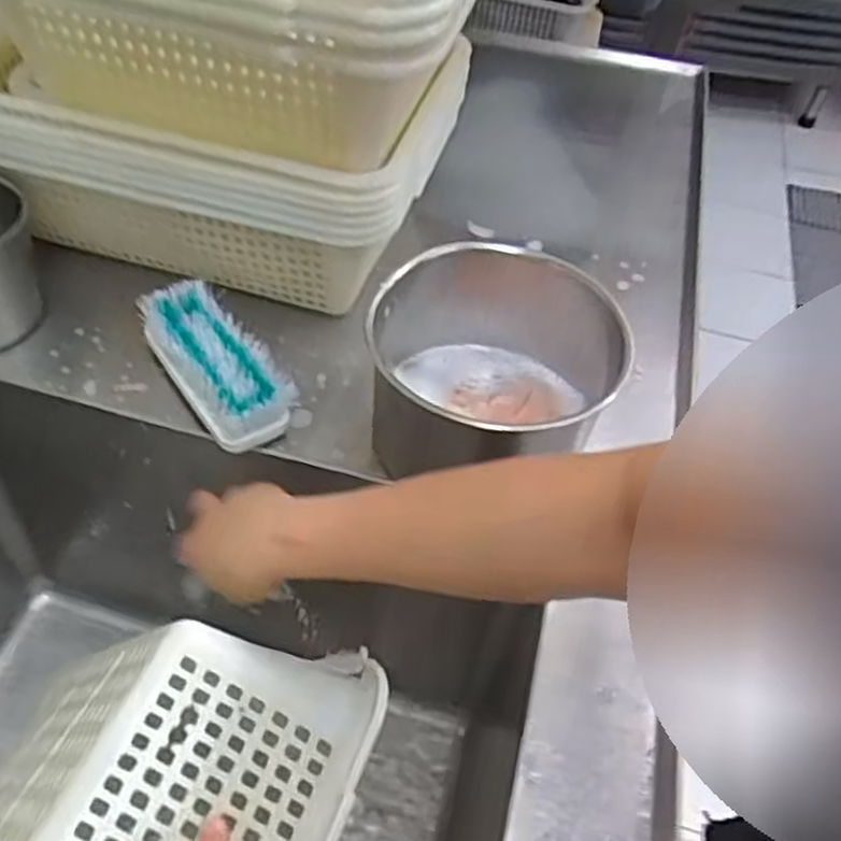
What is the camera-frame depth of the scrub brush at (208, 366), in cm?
63.0
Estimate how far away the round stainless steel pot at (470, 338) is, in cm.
58.0
